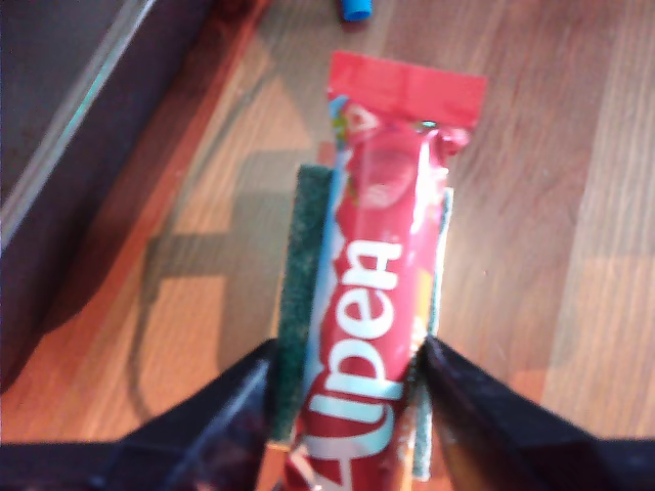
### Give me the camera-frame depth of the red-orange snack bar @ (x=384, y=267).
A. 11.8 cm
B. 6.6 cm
A.

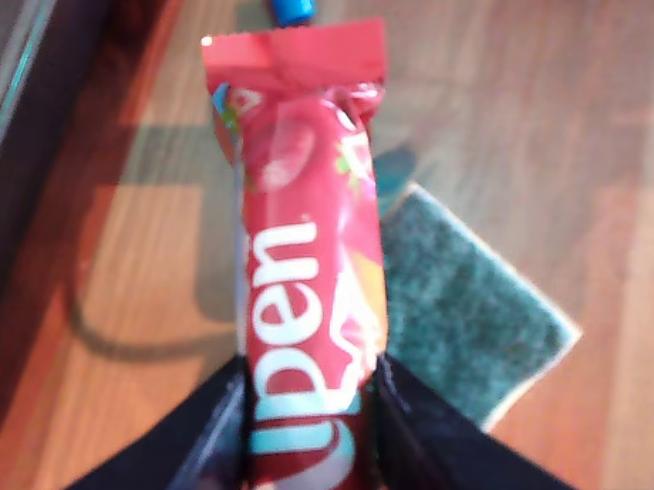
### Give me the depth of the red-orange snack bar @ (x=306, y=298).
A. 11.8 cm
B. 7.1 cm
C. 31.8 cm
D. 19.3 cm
A.

